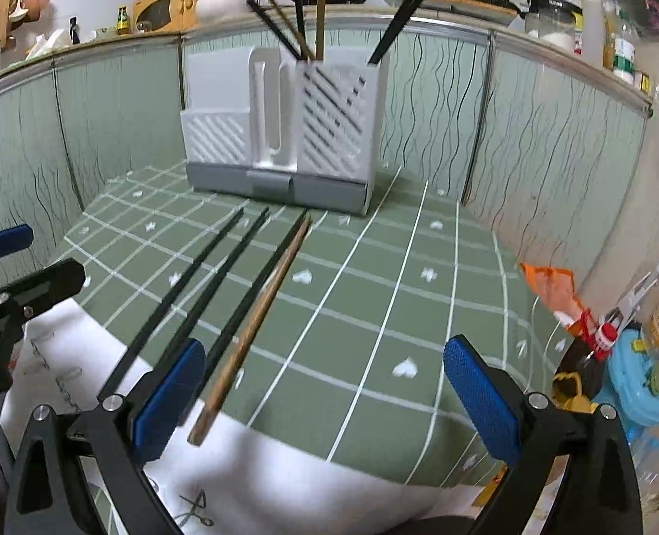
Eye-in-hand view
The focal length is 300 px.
The distance from the surface at (412, 48) to the surface at (238, 27) is 18.8 inches.
The distance between the lens and the surface at (177, 33) is 24.8 inches.
In the depth comparison of the surface at (238, 27) and the surface at (412, 48), the closer one is the surface at (412, 48).
The additional distance from the camera to the surface at (360, 111), beyond the surface at (302, 345), is 2.5 inches.
